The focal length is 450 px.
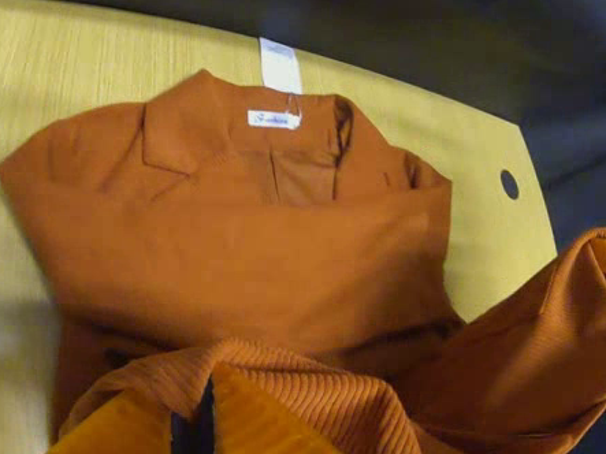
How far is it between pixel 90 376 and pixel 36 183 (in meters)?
0.157

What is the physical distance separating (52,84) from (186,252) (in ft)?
0.629

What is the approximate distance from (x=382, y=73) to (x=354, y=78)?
0.050 meters

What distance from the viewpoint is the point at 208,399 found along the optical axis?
4.55 inches

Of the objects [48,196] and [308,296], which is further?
[308,296]

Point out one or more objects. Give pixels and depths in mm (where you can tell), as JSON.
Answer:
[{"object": "ribbed bottom hem", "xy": [283, 369]}, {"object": "orange garment", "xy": [241, 238], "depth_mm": 345}]

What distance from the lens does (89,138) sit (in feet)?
0.955

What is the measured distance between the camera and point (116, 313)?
272 mm

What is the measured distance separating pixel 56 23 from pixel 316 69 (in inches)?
11.03

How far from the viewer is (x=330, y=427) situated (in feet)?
0.488

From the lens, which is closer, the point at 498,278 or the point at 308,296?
the point at 308,296

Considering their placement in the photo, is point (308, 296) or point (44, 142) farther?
point (308, 296)

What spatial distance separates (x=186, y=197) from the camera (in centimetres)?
32.9

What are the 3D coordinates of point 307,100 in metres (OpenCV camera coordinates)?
(0.008, -0.143, 0.424)

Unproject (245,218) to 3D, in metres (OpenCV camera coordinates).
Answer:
(-0.046, -0.008, 0.353)

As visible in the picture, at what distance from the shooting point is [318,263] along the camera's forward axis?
0.382 m

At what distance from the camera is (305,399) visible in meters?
0.149

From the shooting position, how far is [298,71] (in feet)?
1.452
